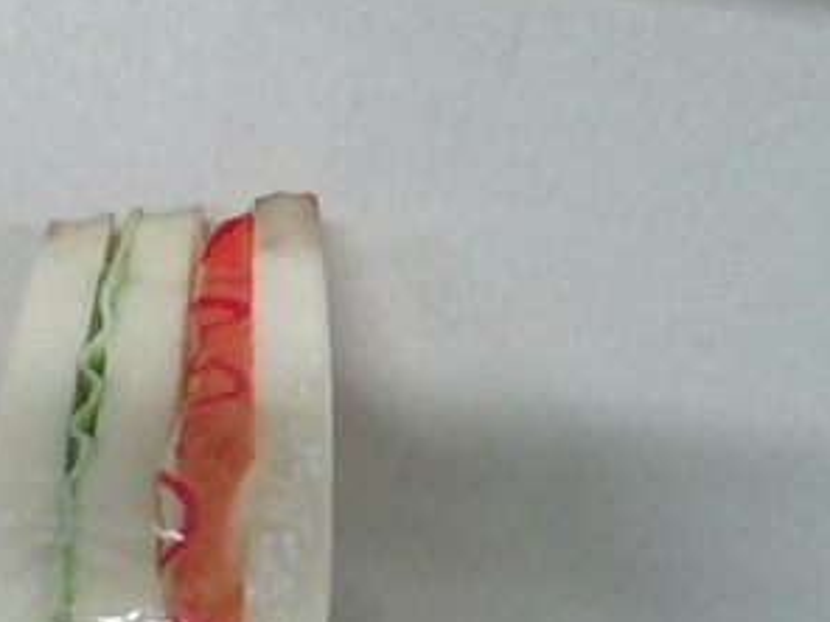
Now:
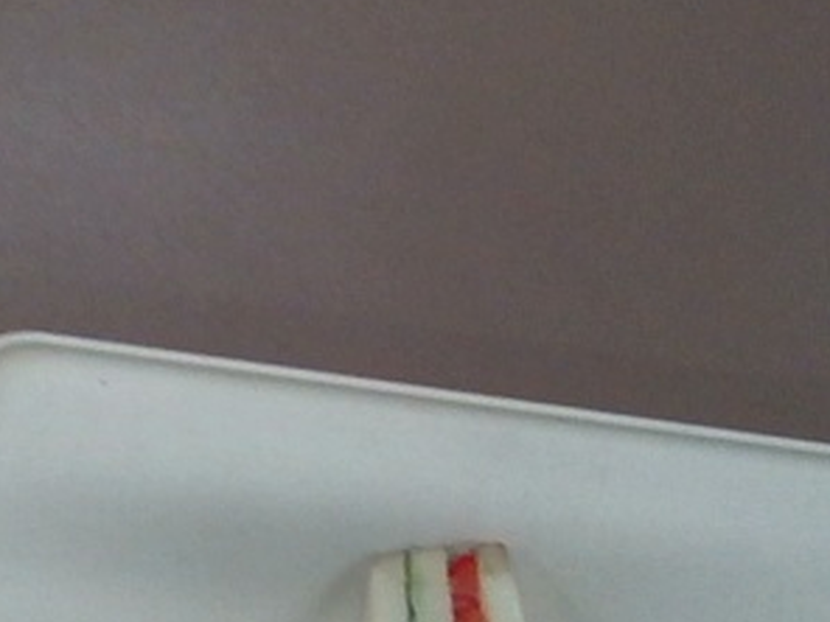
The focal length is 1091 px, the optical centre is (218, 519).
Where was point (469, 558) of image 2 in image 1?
[241, 226]
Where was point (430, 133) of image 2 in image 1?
out of view
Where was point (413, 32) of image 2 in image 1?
out of view
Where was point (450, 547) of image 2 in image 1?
[204, 207]
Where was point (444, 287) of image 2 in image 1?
out of view
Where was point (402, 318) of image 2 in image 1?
out of view
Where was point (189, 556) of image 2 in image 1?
out of view
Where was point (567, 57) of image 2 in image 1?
out of view
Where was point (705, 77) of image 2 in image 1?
out of view
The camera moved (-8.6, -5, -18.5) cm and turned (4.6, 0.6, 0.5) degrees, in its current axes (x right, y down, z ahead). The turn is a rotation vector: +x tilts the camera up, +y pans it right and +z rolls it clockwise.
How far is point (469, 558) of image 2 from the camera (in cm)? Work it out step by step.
Same point in image 1: (241, 226)
Lens distortion: small
With the camera's turn undone = (241, 226) rotated by (-4.6, -0.6, -0.5) degrees = (227, 318)
Shift in x = 227 - 469 = -242 px
Pixels from centre = 227 - 218 = 9 px
Depth = (focal length * move right - pixels from centre * move ahead) / shift = (1091 * (-8.6) - 9 * (-18.5)) / (-242) = (-9382.6 - (-166.5)) / (-242) = -9216.1 / (-242) = 38.1 cm
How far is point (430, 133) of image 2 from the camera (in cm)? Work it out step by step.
Same point in image 1: out of view, so can't triangulate
Depth by eye ~ 35.7 cm
